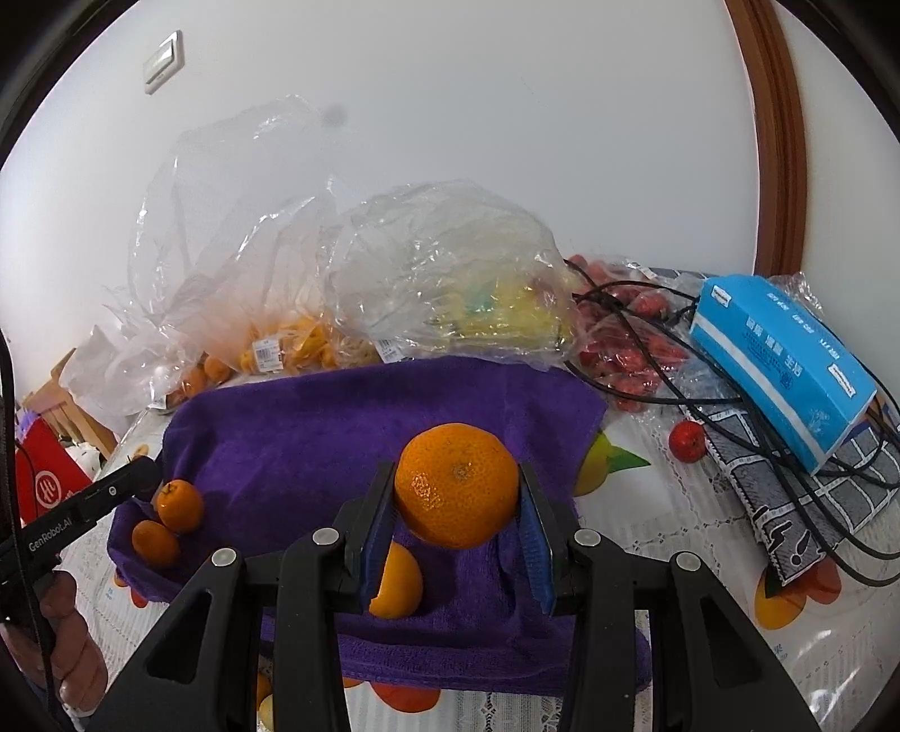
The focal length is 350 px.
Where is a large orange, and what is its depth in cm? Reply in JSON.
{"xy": [457, 485], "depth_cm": 9.9}
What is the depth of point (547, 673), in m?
0.095
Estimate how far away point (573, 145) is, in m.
0.300
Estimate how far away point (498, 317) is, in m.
0.230
